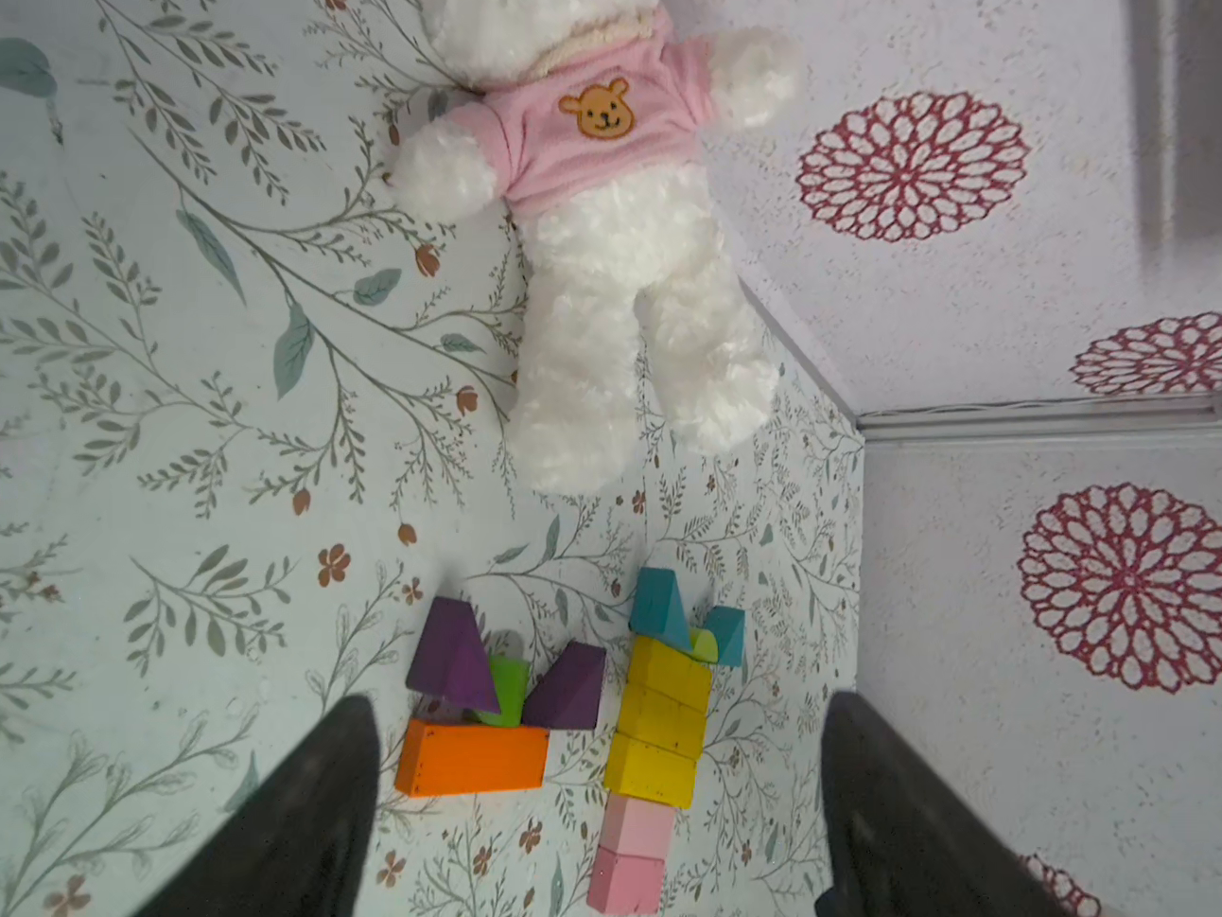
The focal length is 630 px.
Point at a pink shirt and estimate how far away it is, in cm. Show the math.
Position in the image: (612, 115)
Endpoints: (495, 171), (708, 70)
Span in the image = sqrt((708 - 495)^2 + (171 - 70)^2) = 236 px
Real span ≈ 12.3 cm
Distance from the camera = focal length * real span / span in the image = 630 * 12.3 / 236 = 32.8 cm
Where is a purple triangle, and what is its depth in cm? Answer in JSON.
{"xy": [448, 671], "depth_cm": 29.3}
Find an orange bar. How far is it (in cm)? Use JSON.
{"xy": [498, 754], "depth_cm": 31.6}
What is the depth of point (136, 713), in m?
0.22
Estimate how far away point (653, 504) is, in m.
0.46
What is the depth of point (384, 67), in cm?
32.5
